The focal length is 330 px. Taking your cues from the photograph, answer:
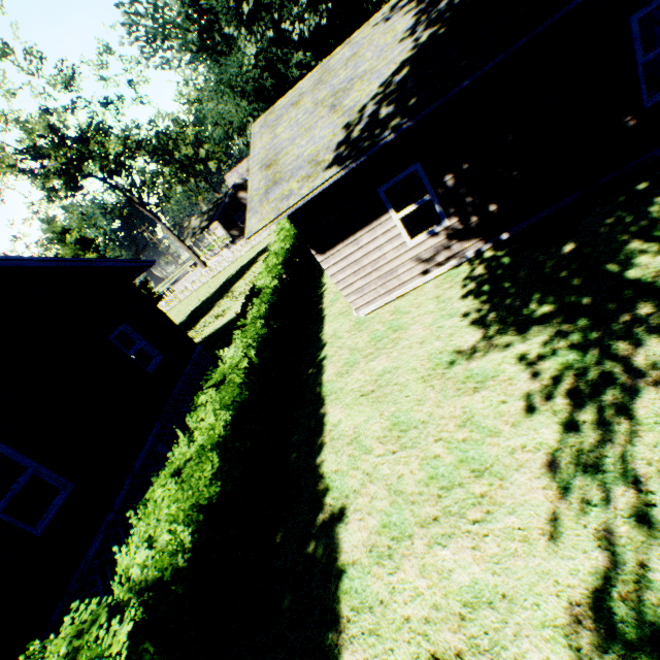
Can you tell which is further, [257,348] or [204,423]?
[257,348]

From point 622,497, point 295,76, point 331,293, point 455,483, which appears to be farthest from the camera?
point 295,76

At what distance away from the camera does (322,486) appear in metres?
5.57

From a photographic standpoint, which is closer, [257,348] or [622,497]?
[622,497]

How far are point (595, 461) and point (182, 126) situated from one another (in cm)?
7461

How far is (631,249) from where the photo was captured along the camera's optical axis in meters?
5.45

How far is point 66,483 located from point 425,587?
699 centimetres

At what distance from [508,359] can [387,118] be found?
4.76 m

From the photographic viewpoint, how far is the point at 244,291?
2144 cm

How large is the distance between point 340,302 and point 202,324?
45.7ft

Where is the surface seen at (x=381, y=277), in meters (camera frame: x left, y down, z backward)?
(-1.33, -1.35, -8.59)

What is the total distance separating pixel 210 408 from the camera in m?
6.45

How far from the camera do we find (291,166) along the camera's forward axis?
7.46 meters

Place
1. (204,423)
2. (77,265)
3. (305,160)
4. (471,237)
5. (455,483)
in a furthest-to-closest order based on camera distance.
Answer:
(77,265) > (471,237) > (305,160) > (204,423) > (455,483)

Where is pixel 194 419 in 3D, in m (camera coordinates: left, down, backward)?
(2.59, 1.70, -6.30)

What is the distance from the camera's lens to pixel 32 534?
18.8 ft

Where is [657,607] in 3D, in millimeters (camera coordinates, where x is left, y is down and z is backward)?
(-2606, 2212, -2627)

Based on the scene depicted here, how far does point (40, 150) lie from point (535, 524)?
38.0 meters

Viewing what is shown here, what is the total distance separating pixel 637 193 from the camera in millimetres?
6371

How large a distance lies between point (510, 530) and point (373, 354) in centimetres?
442

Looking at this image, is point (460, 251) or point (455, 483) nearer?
point (455, 483)

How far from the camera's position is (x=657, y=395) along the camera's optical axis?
3.70 m

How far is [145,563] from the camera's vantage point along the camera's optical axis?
4023mm
